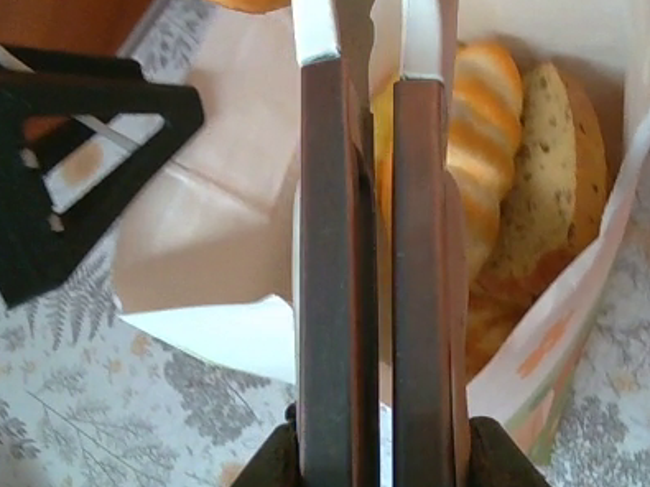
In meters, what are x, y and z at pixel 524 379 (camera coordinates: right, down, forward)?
(0.057, 0.039, 0.180)

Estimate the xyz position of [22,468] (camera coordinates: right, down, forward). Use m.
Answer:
(-0.244, 0.181, 0.533)

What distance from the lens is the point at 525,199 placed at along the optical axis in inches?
10.68

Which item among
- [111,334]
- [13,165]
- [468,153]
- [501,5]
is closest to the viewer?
[13,165]

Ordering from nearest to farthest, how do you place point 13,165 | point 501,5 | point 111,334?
point 13,165, point 501,5, point 111,334

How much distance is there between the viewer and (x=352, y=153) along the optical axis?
0.292 ft

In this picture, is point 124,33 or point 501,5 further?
point 124,33

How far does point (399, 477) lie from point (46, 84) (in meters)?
0.157

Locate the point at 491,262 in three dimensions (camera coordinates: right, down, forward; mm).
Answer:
(71, 8, 270)

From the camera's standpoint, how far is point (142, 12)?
2.287 ft

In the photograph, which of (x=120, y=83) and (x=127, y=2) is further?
(x=127, y=2)

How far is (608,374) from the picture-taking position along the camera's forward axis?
38.1 cm

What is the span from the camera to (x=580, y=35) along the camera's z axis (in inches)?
11.02

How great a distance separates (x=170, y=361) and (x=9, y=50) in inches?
12.42

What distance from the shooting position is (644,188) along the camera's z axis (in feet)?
1.328

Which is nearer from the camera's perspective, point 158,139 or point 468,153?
point 158,139

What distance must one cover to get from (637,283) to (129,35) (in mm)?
522

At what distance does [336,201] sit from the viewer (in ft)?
0.283

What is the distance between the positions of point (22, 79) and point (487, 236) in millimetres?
174

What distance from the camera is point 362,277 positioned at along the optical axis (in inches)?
3.42

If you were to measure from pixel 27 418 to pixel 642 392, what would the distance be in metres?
0.473

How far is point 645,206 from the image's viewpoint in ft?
1.315

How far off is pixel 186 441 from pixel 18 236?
0.329 meters
